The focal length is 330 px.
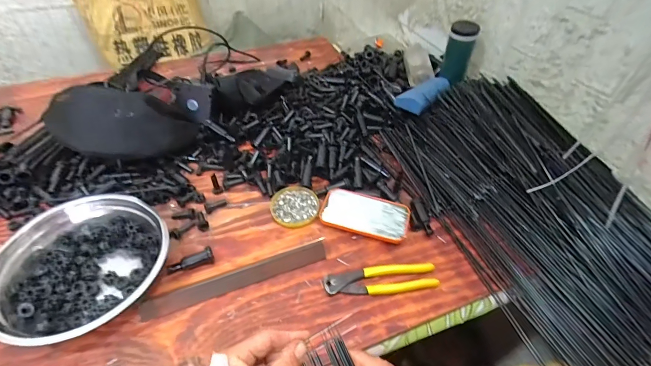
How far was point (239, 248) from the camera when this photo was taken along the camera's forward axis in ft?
1.758

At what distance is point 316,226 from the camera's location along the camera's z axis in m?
0.567

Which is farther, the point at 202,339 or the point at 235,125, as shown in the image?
the point at 235,125

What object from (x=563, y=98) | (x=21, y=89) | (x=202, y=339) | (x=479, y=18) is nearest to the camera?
(x=202, y=339)

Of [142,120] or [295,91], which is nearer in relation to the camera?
[142,120]

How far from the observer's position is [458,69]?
0.770m

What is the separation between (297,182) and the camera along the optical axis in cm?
62.2

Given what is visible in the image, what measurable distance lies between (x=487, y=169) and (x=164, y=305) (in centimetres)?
58.7

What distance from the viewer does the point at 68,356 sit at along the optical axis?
425mm

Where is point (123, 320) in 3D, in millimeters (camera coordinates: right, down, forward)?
(-273, 186, 452)

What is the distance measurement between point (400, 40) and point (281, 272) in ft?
3.047

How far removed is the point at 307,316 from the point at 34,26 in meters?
1.888

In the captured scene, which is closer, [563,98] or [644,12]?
[644,12]

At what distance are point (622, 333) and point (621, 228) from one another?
0.162 m

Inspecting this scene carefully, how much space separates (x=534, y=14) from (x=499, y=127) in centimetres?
24.0

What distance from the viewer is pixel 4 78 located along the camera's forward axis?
5.094ft

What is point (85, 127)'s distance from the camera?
57.8 cm

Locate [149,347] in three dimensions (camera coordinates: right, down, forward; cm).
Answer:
(-22.7, 21.3, 43.2)

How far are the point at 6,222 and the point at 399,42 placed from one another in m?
1.098

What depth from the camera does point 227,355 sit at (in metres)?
0.301

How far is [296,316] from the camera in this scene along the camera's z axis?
46.1 centimetres

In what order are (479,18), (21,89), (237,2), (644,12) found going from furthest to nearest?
(237,2) > (21,89) > (479,18) > (644,12)

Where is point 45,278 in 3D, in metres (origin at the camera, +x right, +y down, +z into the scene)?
(-0.399, 0.136, 0.475)
